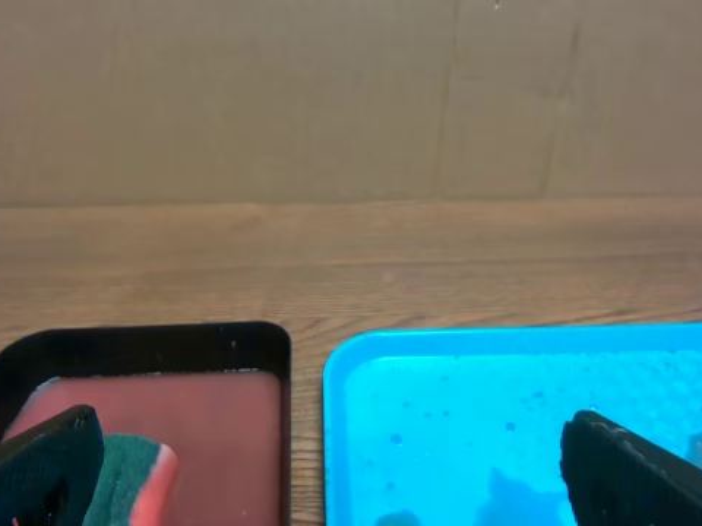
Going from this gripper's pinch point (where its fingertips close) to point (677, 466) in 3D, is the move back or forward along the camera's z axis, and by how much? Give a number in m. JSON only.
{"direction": "back", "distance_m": 0.023}

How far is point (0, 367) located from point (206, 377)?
5.02 inches

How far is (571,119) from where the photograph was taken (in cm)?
60.3

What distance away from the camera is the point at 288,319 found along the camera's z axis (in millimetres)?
402

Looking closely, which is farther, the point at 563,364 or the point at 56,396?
the point at 563,364

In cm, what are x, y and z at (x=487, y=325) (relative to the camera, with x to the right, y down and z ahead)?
(11.4, 5.2, 40.1)

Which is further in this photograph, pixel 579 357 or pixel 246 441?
pixel 579 357

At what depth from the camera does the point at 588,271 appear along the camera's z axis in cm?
48.2

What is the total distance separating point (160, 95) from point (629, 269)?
549 mm

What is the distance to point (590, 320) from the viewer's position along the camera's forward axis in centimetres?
40.9

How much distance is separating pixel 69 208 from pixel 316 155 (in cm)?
32.5

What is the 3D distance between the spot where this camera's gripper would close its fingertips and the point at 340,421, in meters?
0.216

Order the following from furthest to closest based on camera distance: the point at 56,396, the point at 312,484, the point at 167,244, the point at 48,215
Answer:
the point at 48,215 → the point at 167,244 → the point at 56,396 → the point at 312,484

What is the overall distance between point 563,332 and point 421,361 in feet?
0.376

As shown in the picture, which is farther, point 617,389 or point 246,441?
point 617,389

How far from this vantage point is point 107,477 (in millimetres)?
234

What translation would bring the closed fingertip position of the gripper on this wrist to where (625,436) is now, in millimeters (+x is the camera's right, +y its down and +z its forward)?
(51, -5, -14)

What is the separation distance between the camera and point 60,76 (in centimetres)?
53.5

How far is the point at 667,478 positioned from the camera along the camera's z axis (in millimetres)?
69

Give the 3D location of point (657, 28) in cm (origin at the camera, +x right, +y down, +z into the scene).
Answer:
(35.4, -27.1, 55.7)

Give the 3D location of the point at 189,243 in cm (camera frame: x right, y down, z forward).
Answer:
(-17.8, -2.2, 51.8)

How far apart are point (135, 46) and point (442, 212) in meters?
0.408

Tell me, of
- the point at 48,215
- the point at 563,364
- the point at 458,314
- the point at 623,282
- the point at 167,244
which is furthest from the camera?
the point at 48,215

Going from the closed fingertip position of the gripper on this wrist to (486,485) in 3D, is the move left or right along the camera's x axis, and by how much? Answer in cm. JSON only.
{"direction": "right", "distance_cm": 8.0}

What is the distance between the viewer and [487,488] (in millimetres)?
264

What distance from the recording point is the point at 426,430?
29.8 cm

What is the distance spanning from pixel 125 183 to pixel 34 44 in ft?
0.584
